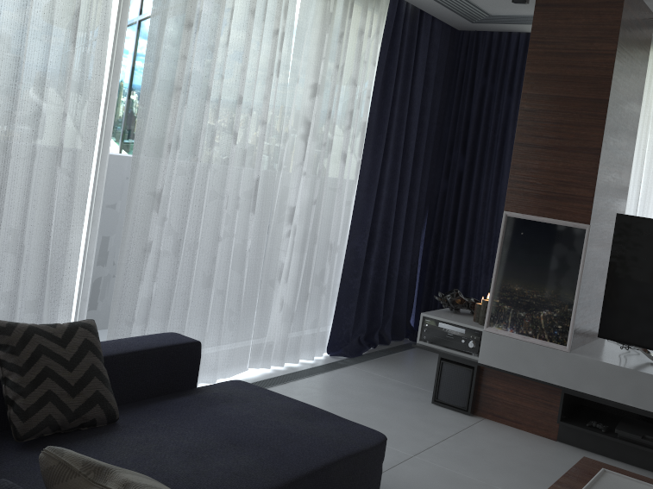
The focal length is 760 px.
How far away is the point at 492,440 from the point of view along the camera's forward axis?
13.6 ft

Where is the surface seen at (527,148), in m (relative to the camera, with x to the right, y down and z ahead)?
(1.16, -0.55, 4.33)

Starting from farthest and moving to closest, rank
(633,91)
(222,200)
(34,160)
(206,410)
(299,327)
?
1. (299,327)
2. (633,91)
3. (222,200)
4. (34,160)
5. (206,410)

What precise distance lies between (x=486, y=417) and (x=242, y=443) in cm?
218

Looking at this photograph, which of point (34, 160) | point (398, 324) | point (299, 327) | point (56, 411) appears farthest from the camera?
point (398, 324)

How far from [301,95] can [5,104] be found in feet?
6.42

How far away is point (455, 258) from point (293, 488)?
377 centimetres

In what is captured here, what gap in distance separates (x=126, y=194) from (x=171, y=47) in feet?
2.57

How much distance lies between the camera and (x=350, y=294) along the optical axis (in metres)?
5.43

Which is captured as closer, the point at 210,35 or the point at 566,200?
the point at 210,35

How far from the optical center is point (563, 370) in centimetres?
419

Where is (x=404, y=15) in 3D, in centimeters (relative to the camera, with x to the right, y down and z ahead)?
(57, -165, 539)

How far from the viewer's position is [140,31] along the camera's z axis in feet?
12.3

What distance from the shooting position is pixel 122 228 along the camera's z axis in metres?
3.91

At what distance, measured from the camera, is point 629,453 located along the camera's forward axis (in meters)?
4.06

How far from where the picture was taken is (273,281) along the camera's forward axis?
15.3ft

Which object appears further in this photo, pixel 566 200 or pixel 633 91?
pixel 633 91

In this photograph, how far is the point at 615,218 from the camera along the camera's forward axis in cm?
461

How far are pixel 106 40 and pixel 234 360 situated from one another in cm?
199

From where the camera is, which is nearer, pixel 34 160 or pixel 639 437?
pixel 34 160

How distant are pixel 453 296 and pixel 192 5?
2404 millimetres

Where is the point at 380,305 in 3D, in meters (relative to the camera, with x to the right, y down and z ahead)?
(0.41, 0.45, 5.76)

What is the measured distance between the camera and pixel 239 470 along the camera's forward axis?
251 cm
